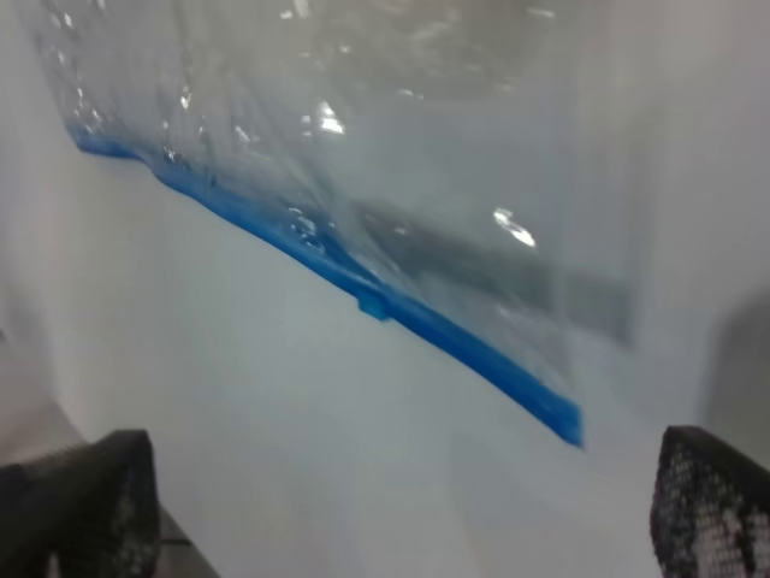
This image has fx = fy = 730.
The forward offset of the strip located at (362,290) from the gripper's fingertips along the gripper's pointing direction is 7.8 centimetres.
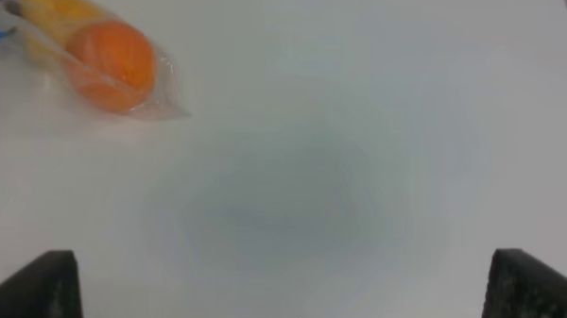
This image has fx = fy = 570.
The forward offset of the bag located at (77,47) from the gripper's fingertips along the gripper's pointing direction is 38.1 centimetres.
